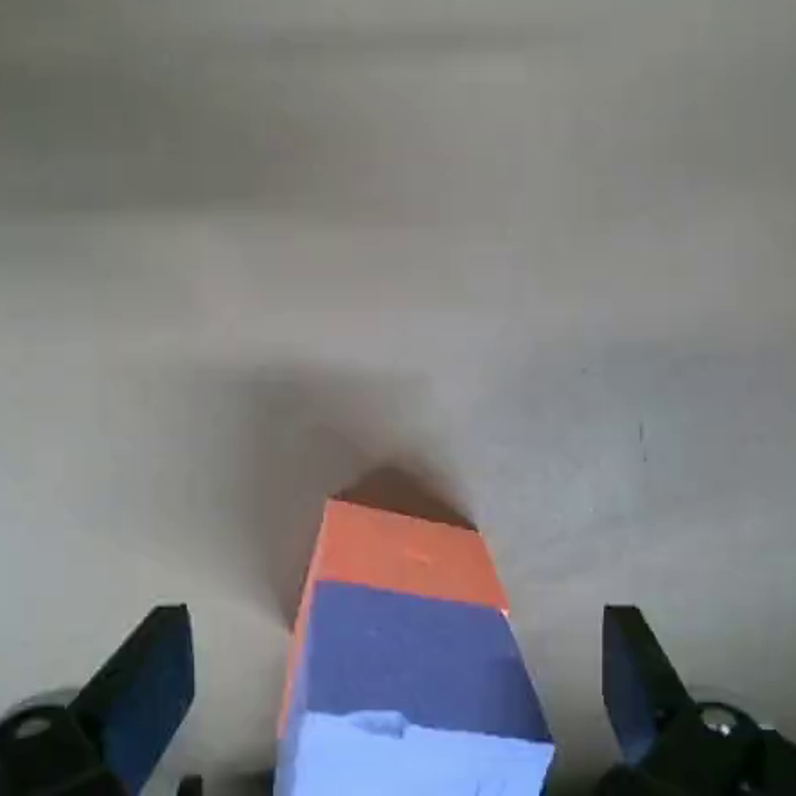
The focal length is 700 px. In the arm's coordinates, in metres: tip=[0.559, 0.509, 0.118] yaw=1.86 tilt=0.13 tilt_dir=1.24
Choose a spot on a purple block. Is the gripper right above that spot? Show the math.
Purple block: pixel (412, 687)
Spot straight below the gripper: (387, 454)
Offset right in the picture ≈ 0.002 m
Offset up in the picture ≈ -0.019 m
Picture right, in the arm's axes = (cos(yaw), sin(yaw)) = (cos(1.86), sin(1.86)) = (-0.285, 0.958)
Picture up, in the arm's axes = (-sin(yaw), cos(yaw)) = (-0.958, -0.285)
Move = offset right × picture right + offset up × picture up = 0.002 × (-0.285, 0.958) + (-0.019) × (-0.958, -0.285) = (0.018, 0.007) m
Goal = tip + move = (0.559, 0.509) + (0.018, 0.007) = (0.577, 0.516) m
Distance to move = √(0.018² + 0.007²) = 0.019 m
Lined up (within 0.02 m)? 0.019 < 0.02, so yes
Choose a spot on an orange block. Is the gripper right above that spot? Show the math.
Orange block: pixel (403, 554)
Spot straight below the gripper: (387, 454)
Offset right in the picture ≈ 0.003 m
Offset up in the picture ≈ -0.022 m
Picture right, in the arm's axes = (cos(yaw), sin(yaw)) = (cos(1.86), sin(1.86)) = (-0.285, 0.958)
Picture up, in the arm's axes = (-sin(yaw), cos(yaw)) = (-0.958, -0.285)
Move = offset right × picture right + offset up × picture up = 0.003 × (-0.285, 0.958) + (-0.022) × (-0.958, -0.285) = (0.020, 0.009) m
Goal = tip + move = (0.559, 0.509) + (0.020, 0.009) = (0.579, 0.518) m
Distance to move = √(0.020² + 0.009²) = 0.022 m
Lined up (within 0.02 m)? 0.022 ≥ 0.02, so no
